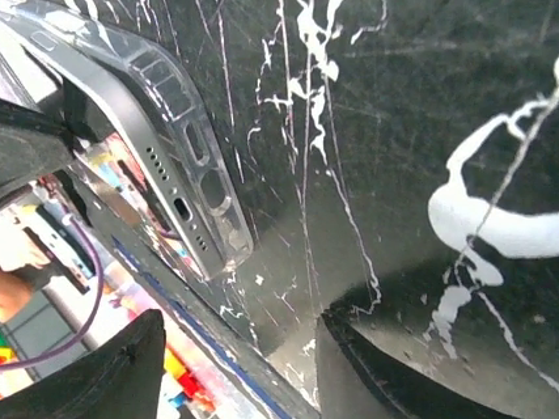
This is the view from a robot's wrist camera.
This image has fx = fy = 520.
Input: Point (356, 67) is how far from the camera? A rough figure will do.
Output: 3in.
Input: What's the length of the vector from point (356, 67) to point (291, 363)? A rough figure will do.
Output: 6in.
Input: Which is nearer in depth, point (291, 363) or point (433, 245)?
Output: Point (433, 245).
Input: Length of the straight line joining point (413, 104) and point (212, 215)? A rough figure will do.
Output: 3in.
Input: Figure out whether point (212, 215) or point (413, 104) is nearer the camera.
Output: Point (413, 104).
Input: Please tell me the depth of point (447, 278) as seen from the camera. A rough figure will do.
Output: 4in.
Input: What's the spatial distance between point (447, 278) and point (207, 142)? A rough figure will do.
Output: 3in.
